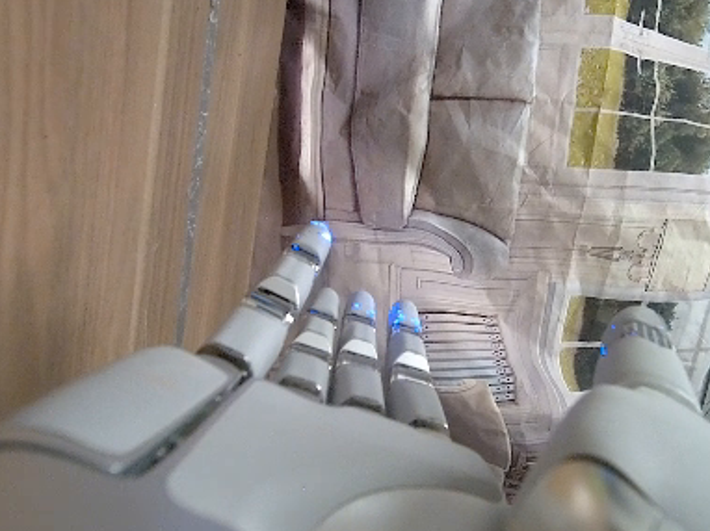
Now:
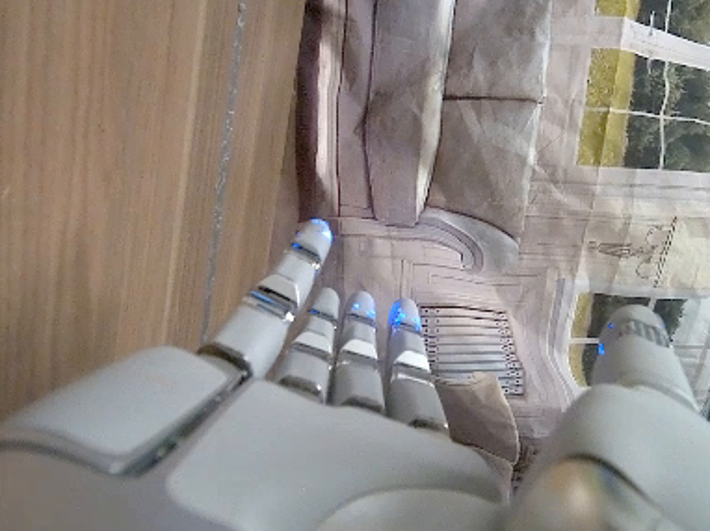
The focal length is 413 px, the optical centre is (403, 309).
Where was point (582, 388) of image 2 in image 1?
[576, 393]
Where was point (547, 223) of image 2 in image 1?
[537, 226]
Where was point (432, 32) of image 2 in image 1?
[419, 30]
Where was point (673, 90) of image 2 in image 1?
[664, 90]
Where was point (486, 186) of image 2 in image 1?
[475, 188]
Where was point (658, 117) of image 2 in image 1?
[649, 118]
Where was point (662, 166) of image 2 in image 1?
[653, 167]
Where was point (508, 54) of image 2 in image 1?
[497, 53]
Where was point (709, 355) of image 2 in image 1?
[700, 358]
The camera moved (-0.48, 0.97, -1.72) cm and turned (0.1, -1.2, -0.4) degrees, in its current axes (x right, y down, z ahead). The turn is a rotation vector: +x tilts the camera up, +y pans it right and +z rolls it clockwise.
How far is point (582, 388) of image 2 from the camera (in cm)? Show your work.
In image 1: (576, 393)
Lens distortion: small
Without the rotation = (576, 393) rotated by (-0.1, 1.2, 0.4) degrees = (586, 396)
Parallax in y = 396 − 388 = 8 px, too small to triangulate
Depth by eye ≈ 71.9 cm
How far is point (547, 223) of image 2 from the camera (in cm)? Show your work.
In image 1: (537, 226)
Lens distortion: small
Without the rotation = (537, 226) rotated by (-0.1, 1.2, 0.4) degrees = (547, 227)
Parallax in y = 227 − 223 = 4 px, too small to triangulate
Depth by eye ≈ 66.5 cm
